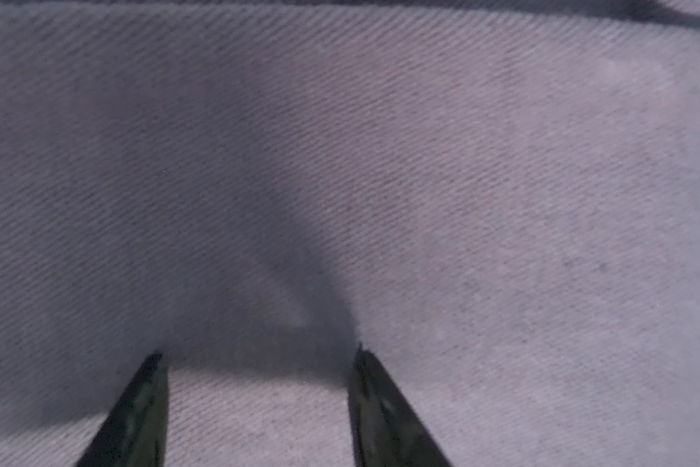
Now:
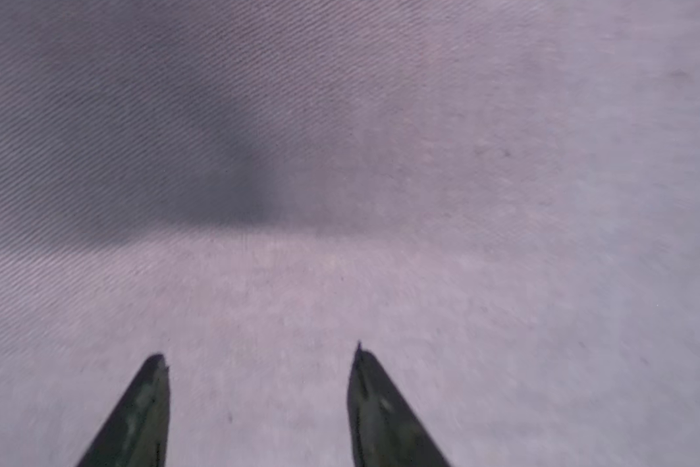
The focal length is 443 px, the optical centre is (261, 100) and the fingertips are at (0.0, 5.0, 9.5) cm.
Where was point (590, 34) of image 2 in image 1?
out of view
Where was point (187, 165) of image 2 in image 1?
[189, 280]
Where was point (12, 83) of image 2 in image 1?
out of view
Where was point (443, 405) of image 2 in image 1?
out of view
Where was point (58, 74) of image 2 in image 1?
[8, 165]
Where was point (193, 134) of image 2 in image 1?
[199, 240]
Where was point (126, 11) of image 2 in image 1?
[110, 87]
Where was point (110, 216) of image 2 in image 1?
[83, 346]
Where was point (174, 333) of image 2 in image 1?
out of view
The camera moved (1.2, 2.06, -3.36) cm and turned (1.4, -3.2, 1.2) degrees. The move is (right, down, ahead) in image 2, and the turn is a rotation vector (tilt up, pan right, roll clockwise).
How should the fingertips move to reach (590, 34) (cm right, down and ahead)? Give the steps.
In image 1: out of view, so can't triangulate
Depth by eye ≈ 12.6 cm
Right of the camera = (x − centre x) × depth / focal length = (590 − 261) × 12.6 / 443 = 9.4 cm
Down from the camera = (y − centre y) × depth / focal length = (34 − 100) × 12.6 / 443 = -1.9 cm
From the fingertips = (right, down, depth) − fingertips = (9.4, -1.9, 12.6) − (0.0, 5.0, 9.5) = (9.4, -6.9, 3.1) cm
Between the fingers? no
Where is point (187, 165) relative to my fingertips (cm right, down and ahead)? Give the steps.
In image 1: (189, 280)
Lens distortion: small
With the camera's turn undone = (189, 280) rotated by (-1.4, 3.2, -1.2) degrees = (217, 293)
Disparity in y = 293 − 165 = 128 px
Pixels from centre = 293 − 100 = 193 px
Depth = (focal length × move down − pixels from centre × move ahead) / disparity = (443 × 2.06 − 193 × (-3.36)) / 128 = (912.58 − (-648.48)) / 128 = 1561.06 / 128 = 12.2 cm
Right of the camera = (x − centre x) × depth / focal length = (187 − 261) × 12.2 / 443 = -2.0 cm
Down from the camera = (y − centre y) × depth / focal length = (165 − 100) × 12.2 / 443 = 1.8 cm
From the fingertips = (right, down, depth) − fingertips = (-2.0, 1.8, 12.2) − (0.0, 5.0, 9.5) = (-2.0, -3.2, 2.7) cm
Between the fingers? no
